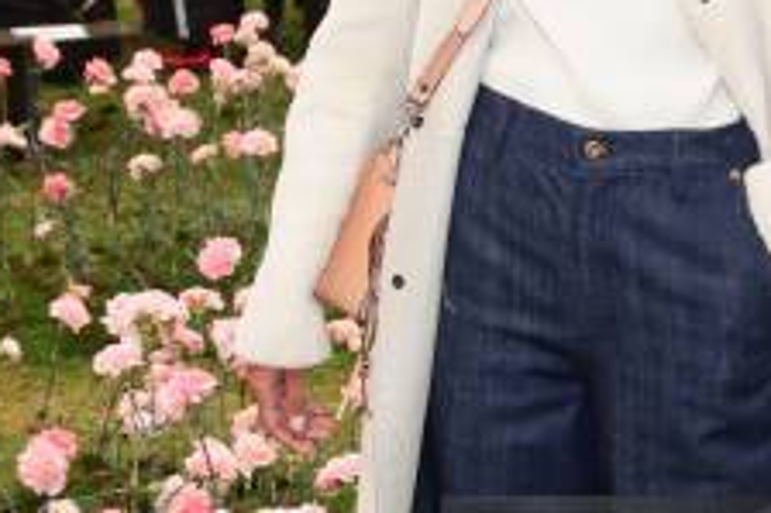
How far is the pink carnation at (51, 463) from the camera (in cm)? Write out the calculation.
Edge pixels: (47, 428), (47, 499)
Physical span ≈ 12.1 cm
Span in pixels = 499 - 428 = 71 px
Focal length ≈ 1990 px
Distance from the camera = focal length × physical span / span in pixels = 1990 × 12.1 / 71 = 339.1 cm
